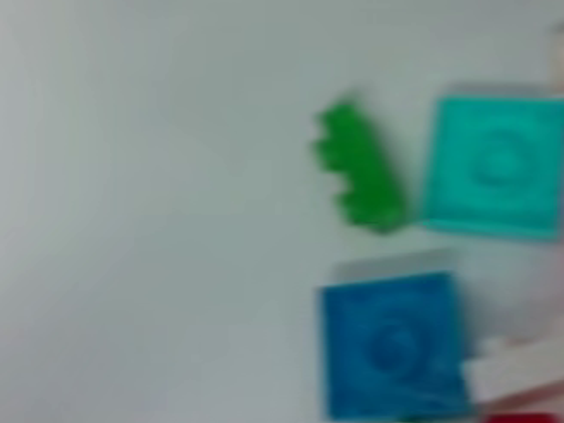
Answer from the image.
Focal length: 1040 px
what depth is pixel <489, 401> at
Roughly is fine. Reply in plain English. Looks like 22cm.
what depth is pixel <14, 205> at
Roughly is fine. Reply in plain English. Looks like 29cm.
what depth is pixel <79, 349> at
Roughly is fine. Reply in plain English. Looks like 27cm.
what depth is pixel <196, 172> at
Roughly is fine. Reply in plain English. Looks like 28cm.
what depth is pixel <62, 171> at
Roughly is fine. Reply in plain English. Looks like 29cm.
what depth is pixel <301, 7> at
Roughly is fine. Reply in plain English. Looks like 28cm.
I need the actual distance from pixel <79, 349> to pixel <549, 122>, not the on-screen one. Roughly is fine. Reply in plain English. I get 13cm.
